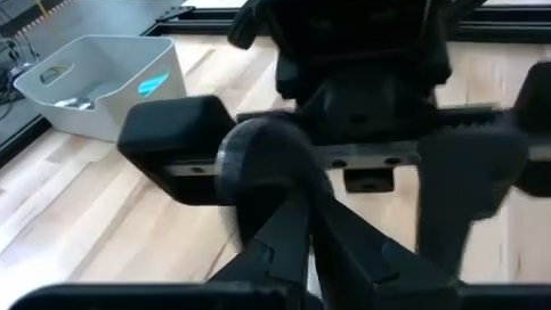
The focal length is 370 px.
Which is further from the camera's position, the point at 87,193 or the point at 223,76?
the point at 223,76

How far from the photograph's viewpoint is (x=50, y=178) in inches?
17.81

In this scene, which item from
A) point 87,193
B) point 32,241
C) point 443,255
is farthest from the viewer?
point 87,193

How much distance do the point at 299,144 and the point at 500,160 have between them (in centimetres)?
5.9

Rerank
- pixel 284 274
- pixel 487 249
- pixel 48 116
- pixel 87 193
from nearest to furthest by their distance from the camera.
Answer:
pixel 284 274
pixel 487 249
pixel 87 193
pixel 48 116

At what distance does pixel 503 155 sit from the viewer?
104mm

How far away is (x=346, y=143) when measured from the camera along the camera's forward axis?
141mm

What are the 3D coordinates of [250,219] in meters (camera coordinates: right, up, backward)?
(-0.008, -0.020, -0.114)

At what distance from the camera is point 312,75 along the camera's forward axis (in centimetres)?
13.6

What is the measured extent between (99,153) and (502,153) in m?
0.467

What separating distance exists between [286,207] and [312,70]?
0.204 ft

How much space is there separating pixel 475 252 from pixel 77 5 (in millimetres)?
4393

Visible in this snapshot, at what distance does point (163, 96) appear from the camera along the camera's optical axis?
1.574 feet

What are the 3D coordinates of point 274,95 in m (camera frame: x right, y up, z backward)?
(-0.002, 0.080, -0.492)

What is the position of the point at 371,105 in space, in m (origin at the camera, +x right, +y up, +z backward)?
(0.034, 0.018, -0.130)

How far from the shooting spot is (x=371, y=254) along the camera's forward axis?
0.068 metres

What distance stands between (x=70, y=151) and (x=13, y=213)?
10.2 cm

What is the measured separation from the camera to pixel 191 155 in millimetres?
144

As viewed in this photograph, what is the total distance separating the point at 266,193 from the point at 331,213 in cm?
3.0

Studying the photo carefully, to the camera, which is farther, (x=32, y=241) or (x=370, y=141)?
(x=32, y=241)

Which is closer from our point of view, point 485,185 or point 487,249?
point 485,185

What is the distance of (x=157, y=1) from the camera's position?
3.360m

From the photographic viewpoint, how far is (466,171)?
10.7cm
